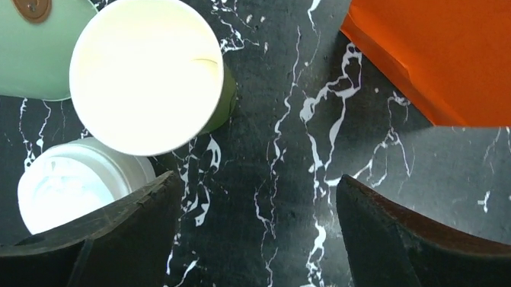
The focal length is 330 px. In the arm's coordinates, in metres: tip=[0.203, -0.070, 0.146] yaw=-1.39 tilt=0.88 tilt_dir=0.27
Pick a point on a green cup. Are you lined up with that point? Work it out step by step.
Green cup: pixel (17, 17)
Spot straight below the gripper: (276, 162)
Offset right in the picture ≈ -0.154 m
Offset up in the picture ≈ 0.096 m
Picture right, in the arm's axes = (cos(yaw), sin(yaw)) = (cos(-1.39), sin(-1.39)) = (0.180, -0.984)
Picture up, in the arm's axes = (-sin(yaw), cos(yaw)) = (0.984, 0.180)
Move = offset right × picture right + offset up × picture up = -0.154 × (0.180, -0.984) + 0.096 × (0.984, 0.180) = (0.067, 0.169) m
Goal = tip + move = (0.203, -0.070) + (0.067, 0.169) = (0.270, 0.099) m
Length of the move = √(0.067² + 0.169²) = 0.182 m
Lined up (within 0.02 m)? 0.182 ≥ 0.02, so no
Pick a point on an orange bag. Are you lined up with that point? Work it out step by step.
Orange bag: pixel (468, 25)
Spot straight below the gripper: (276, 162)
Offset right in the picture ≈ 0.089 m
Offset up in the picture ≈ 0.066 m
Picture right, in the arm's axes = (cos(yaw), sin(yaw)) = (cos(-1.39), sin(-1.39)) = (0.180, -0.984)
Picture up, in the arm's axes = (-sin(yaw), cos(yaw)) = (0.984, 0.180)
Move = offset right × picture right + offset up × picture up = 0.089 × (0.180, -0.984) + 0.066 × (0.984, 0.180) = (0.081, -0.076) m
Goal = tip + move = (0.203, -0.070) + (0.081, -0.076) = (0.284, -0.146) m
Length of the move = √(0.081² + (-0.076)²) = 0.111 m
Lined up (within 0.02 m)? 0.111 ≥ 0.02, so no
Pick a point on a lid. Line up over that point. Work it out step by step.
Lid: pixel (62, 190)
Spot straight below the gripper: (276, 162)
Offset right in the picture ≈ -0.152 m
Offset up in the picture ≈ -0.017 m
Picture right, in the arm's axes = (cos(yaw), sin(yaw)) = (cos(-1.39), sin(-1.39)) = (0.180, -0.984)
Picture up, in the arm's axes = (-sin(yaw), cos(yaw)) = (0.984, 0.180)
Move = offset right × picture right + offset up × picture up = -0.152 × (0.180, -0.984) + (-0.017) × (0.984, 0.180) = (-0.044, 0.147) m
Goal = tip + move = (0.203, -0.070) + (-0.044, 0.147) = (0.159, 0.077) m
Length of the move = √((-0.044)² + 0.147²) = 0.153 m
Lined up to begin with (within 0.02 m)? 0.153 ≥ 0.02, so no
